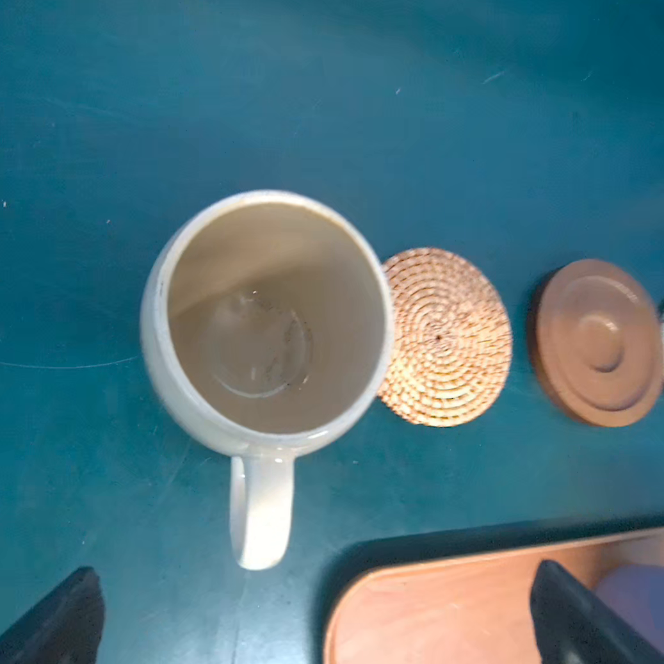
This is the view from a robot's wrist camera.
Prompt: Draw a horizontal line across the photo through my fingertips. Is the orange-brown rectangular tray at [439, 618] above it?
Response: No.

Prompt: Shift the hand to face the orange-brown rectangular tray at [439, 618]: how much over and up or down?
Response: In the plane perpendicular to the gripper's axis, the tool must move to align with the orange-brown rectangular tray at [439, 618] by 7.2 centimetres right and 15.3 centimetres down.

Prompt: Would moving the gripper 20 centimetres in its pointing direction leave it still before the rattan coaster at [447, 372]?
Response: No.

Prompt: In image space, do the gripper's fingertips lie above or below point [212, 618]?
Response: The gripper's fingertips appear above point [212, 618] in the 2D image.

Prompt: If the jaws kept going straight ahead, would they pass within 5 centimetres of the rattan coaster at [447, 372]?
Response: No.

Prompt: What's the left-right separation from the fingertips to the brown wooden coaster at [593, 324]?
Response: The lateral offset of the brown wooden coaster at [593, 324] from the gripper fingertips is 19.7 centimetres right.

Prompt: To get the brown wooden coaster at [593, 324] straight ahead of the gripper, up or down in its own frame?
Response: To aim directly at the brown wooden coaster at [593, 324], the end effector must shift, in its own frame, down.

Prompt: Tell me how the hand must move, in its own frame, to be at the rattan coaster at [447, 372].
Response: In the end effector's own frame, reaching the rattan coaster at [447, 372] takes a move of 8.5 centimetres right, 5.2 centimetres down and 16.4 centimetres forward.

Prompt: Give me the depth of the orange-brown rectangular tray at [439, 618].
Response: From the viewpoint of this photo, the orange-brown rectangular tray at [439, 618] is 24.1 centimetres away.

